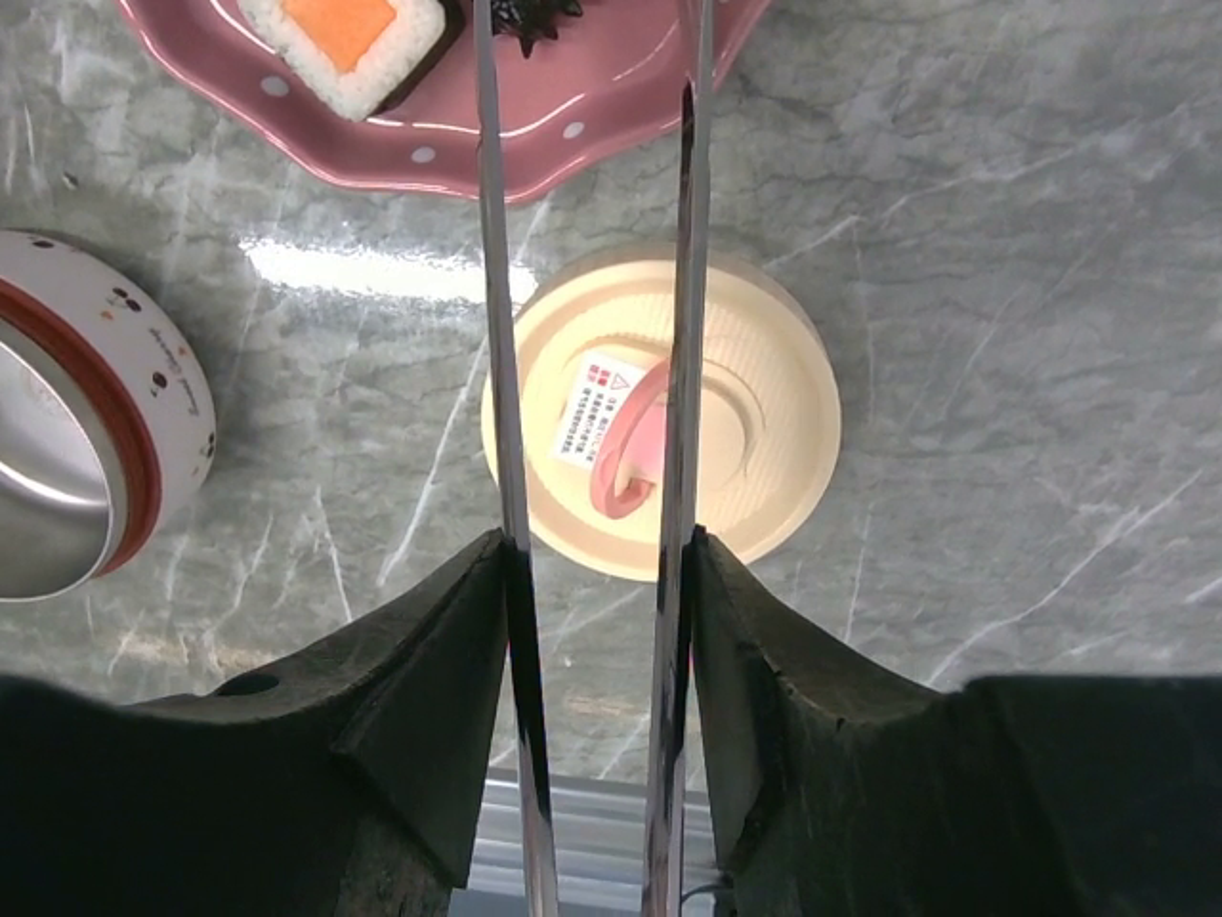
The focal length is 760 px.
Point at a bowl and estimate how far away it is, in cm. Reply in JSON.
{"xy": [107, 415], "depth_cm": 21.9}
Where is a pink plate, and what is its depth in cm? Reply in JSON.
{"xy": [596, 94], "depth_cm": 20.4}
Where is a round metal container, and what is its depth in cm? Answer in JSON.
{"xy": [62, 472], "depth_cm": 28.6}
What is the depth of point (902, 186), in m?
0.218
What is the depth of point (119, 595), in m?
0.323
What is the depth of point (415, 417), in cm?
26.8
